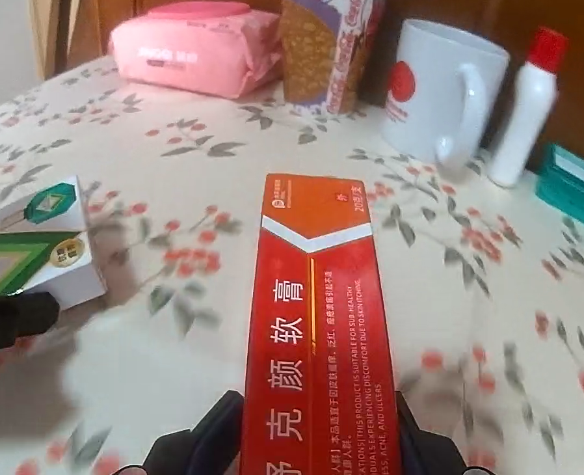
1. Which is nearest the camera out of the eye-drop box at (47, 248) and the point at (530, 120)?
eye-drop box at (47, 248)
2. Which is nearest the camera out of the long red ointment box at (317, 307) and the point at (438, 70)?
long red ointment box at (317, 307)
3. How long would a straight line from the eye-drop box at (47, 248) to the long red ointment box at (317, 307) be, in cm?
11.4
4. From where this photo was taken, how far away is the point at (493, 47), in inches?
10.1
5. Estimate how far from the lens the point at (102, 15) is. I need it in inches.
17.9
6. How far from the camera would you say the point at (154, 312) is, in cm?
16.6
